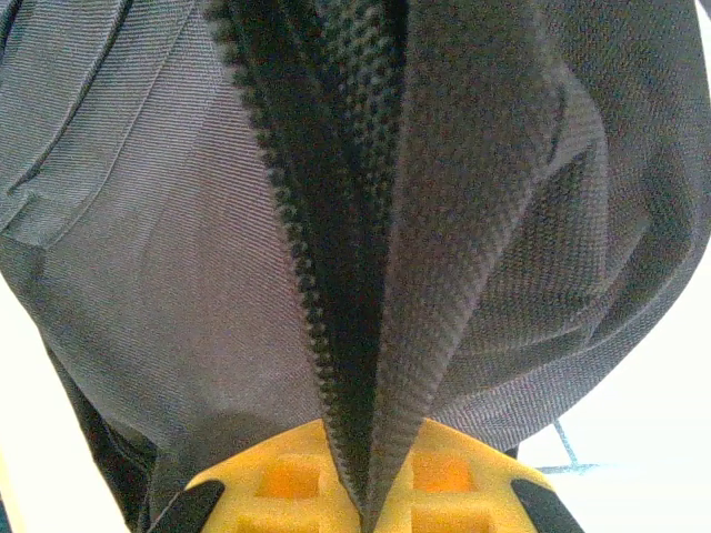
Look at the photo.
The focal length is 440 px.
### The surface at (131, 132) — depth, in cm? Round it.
17 cm

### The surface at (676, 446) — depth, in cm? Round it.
15 cm

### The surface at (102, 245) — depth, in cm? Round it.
19 cm

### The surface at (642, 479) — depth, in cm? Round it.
16 cm

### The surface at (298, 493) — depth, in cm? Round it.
7 cm

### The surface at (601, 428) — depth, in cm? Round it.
17 cm

